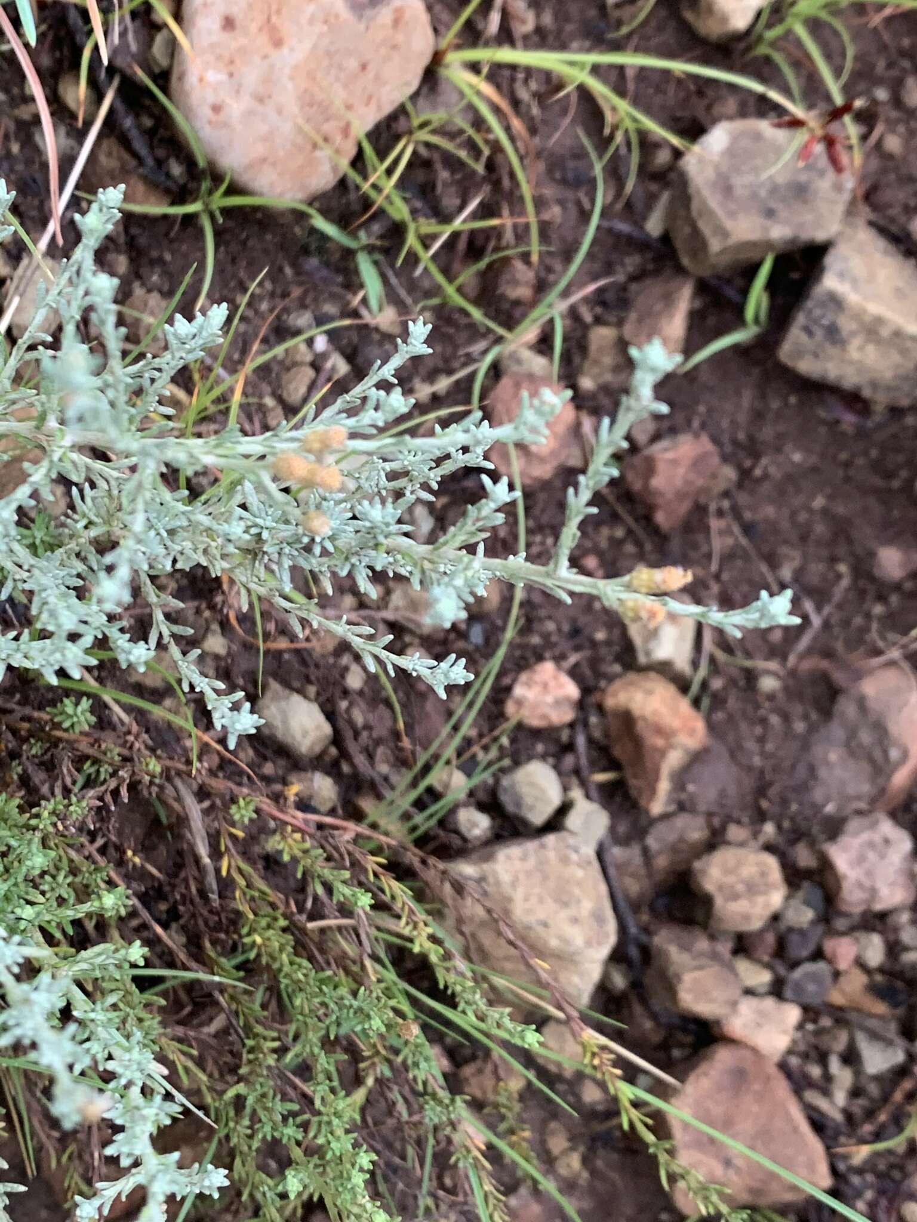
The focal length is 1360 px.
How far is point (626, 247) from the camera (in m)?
0.32
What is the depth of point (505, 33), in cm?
30.7
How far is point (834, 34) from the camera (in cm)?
32.1
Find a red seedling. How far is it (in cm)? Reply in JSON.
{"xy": [822, 133], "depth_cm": 30.4}
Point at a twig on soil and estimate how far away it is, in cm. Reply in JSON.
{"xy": [610, 868], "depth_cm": 30.4}
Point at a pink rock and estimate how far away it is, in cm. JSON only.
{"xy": [750, 1122], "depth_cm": 29.1}
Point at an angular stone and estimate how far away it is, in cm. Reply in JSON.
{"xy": [751, 197], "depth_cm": 30.8}
